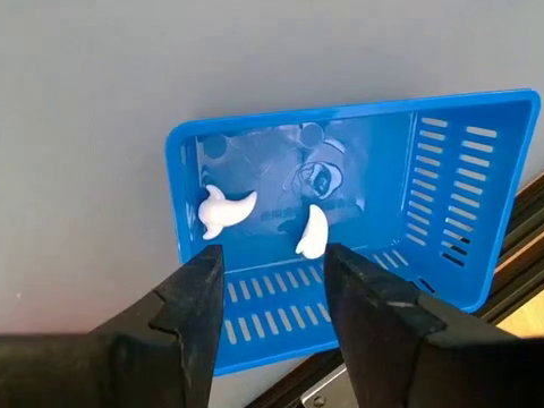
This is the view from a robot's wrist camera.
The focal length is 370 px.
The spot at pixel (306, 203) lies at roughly 8.2 inches from the camera.
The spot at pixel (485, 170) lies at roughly 7.2 inches from the camera.
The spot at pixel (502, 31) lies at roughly 8.2 inches from the camera.
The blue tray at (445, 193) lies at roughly 8.0 inches from the camera.
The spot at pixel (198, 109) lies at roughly 6.7 inches from the camera.
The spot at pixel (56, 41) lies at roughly 5.5 inches from the camera.
